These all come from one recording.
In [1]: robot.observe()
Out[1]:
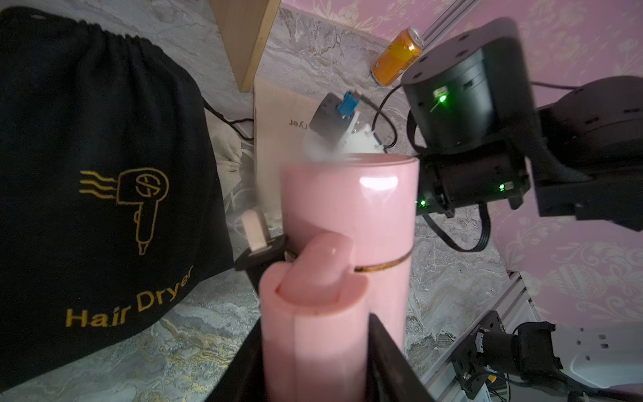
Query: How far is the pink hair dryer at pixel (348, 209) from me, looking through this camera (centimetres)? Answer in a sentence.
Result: The distance between the lens and the pink hair dryer at pixel (348, 209) is 7.9 cm.
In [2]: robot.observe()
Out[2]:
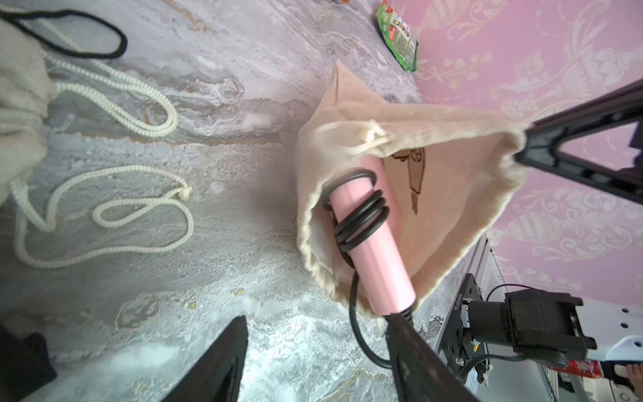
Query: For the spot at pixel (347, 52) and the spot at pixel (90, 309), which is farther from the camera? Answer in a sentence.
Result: As for the spot at pixel (347, 52) and the spot at pixel (90, 309), the farther away is the spot at pixel (347, 52).
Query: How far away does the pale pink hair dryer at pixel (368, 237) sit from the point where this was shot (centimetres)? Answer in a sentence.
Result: From where the picture was taken, the pale pink hair dryer at pixel (368, 237) is about 13.7 cm away.
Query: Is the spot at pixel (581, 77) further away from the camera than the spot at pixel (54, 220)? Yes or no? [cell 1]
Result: Yes
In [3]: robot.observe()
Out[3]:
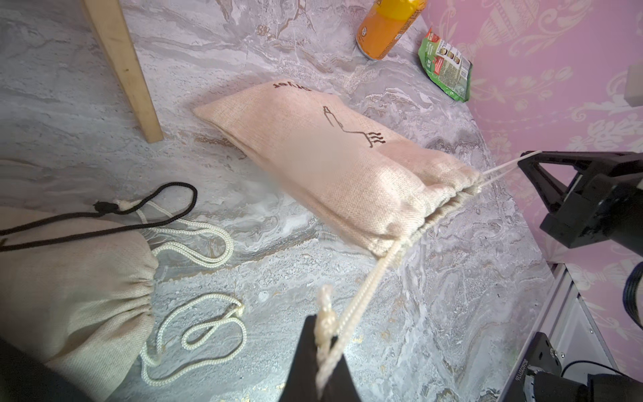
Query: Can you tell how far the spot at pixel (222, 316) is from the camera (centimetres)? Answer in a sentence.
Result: From the lens, the spot at pixel (222, 316) is about 21.8 cm away.
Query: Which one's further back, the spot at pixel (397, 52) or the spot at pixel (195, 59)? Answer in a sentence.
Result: Of the spot at pixel (397, 52) and the spot at pixel (195, 59), the one with the larger depth is the spot at pixel (397, 52).
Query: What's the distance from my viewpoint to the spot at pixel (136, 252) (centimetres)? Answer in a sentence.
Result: Seen from the camera, the spot at pixel (136, 252) lies at a depth of 17.3 cm.
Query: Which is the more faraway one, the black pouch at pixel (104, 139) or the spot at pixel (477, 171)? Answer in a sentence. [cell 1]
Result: Given the black pouch at pixel (104, 139) and the spot at pixel (477, 171), the farther one from the lens is the spot at pixel (477, 171).
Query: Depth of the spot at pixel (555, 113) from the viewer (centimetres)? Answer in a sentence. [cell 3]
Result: The z-distance from the camera to the spot at pixel (555, 113) is 46.7 cm.
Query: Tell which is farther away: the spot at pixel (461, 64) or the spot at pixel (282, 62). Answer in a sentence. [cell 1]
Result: Depth comparison of the spot at pixel (461, 64) and the spot at pixel (282, 62): the farther is the spot at pixel (282, 62).
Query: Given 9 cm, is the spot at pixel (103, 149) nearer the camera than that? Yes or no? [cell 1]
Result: No
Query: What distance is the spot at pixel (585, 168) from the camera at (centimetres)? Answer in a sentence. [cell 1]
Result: Seen from the camera, the spot at pixel (585, 168) lies at a depth of 14.0 cm.
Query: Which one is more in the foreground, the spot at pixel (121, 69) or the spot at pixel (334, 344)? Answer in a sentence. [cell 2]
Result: In the depth comparison of the spot at pixel (121, 69) and the spot at pixel (334, 344), the closer one is the spot at pixel (121, 69).
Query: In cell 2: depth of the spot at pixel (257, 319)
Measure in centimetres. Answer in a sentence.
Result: The camera's distance to the spot at pixel (257, 319) comes out to 18.6 cm.
